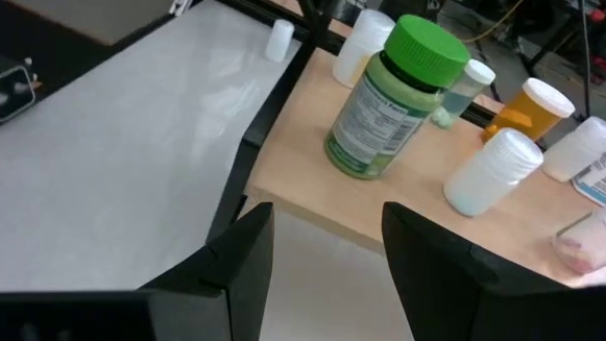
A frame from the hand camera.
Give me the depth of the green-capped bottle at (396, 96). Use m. 0.179 meters
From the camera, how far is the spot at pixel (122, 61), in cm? 43.8 centimeters
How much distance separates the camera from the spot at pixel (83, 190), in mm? 312 millimeters
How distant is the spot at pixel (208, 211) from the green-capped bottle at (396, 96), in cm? 23.4 centimeters
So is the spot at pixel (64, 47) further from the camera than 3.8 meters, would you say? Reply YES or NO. NO
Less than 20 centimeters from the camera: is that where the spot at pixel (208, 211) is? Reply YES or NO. NO
